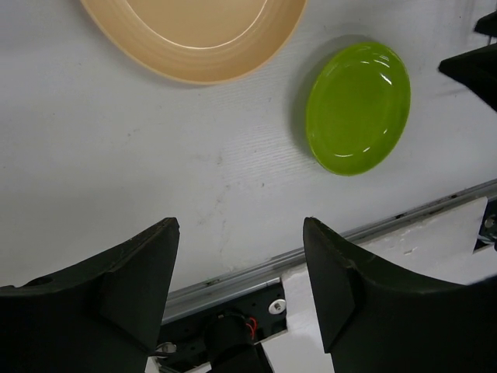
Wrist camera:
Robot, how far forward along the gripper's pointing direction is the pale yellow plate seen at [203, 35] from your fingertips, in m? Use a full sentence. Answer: Along the tool axis, the pale yellow plate seen at [203, 35] sits beyond the tool tip by 0.198 metres.
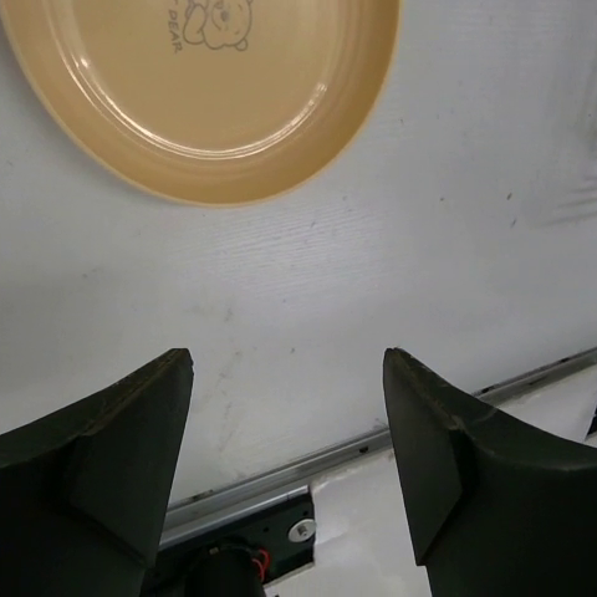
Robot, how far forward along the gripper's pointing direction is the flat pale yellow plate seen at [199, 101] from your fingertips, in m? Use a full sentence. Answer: Along the tool axis, the flat pale yellow plate seen at [199, 101] sits beyond the tool tip by 0.171 metres.
